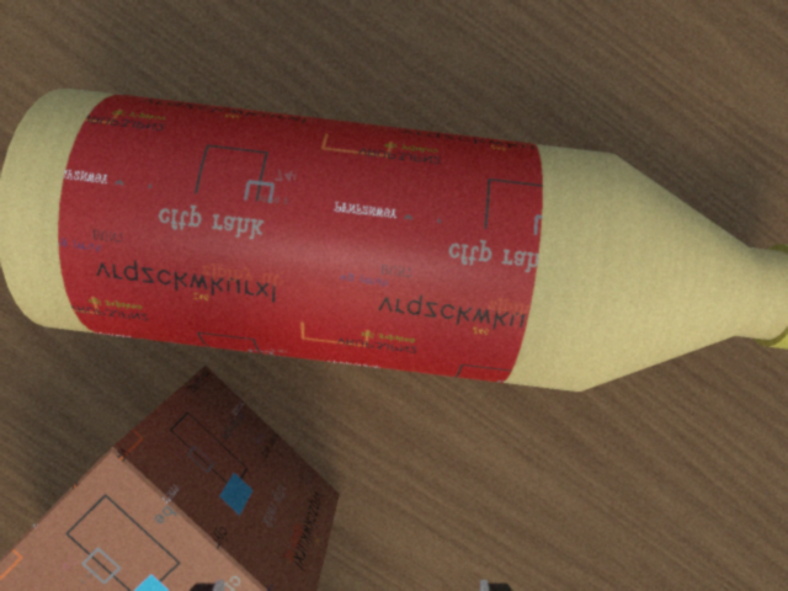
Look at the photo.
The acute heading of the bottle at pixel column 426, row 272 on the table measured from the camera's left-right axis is 7 deg.
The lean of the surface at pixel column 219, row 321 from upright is 52 deg.
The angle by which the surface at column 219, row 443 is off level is 90 deg.
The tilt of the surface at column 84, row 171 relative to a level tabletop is 23 deg.
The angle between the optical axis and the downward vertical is 10 deg.
